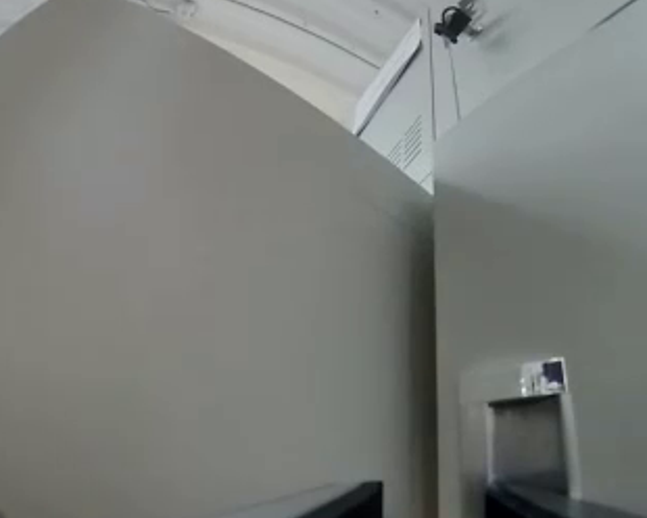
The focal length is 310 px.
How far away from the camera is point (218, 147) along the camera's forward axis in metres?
0.15

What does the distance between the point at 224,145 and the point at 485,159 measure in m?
0.12

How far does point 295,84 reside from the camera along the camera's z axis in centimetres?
176.3

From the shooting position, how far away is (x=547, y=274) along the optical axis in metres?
0.09

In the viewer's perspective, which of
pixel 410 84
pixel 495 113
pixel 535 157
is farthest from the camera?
pixel 410 84

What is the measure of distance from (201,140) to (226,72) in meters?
0.05

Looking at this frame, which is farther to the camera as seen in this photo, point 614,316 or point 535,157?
point 535,157

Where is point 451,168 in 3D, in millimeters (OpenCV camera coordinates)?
(57, -45, 140)

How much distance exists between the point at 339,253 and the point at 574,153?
10.9 cm

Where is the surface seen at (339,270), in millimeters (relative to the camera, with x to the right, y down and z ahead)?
(7, 5, 148)

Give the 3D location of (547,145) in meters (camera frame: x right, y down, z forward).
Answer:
(0.084, -0.051, 0.105)

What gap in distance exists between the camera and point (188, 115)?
0.495 feet

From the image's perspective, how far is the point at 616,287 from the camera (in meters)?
0.07

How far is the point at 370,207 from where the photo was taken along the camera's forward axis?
164 millimetres

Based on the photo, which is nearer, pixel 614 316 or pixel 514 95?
pixel 614 316

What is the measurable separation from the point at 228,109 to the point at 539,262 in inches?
6.09

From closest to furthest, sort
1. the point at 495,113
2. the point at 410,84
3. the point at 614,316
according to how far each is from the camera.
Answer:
the point at 614,316
the point at 495,113
the point at 410,84

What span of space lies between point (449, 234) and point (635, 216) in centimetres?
7.4

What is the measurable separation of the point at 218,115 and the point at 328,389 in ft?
0.44

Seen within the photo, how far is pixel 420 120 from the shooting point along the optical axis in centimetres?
30.3

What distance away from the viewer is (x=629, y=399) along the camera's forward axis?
0.188ft

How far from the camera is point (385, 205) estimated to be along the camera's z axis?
6.62 inches
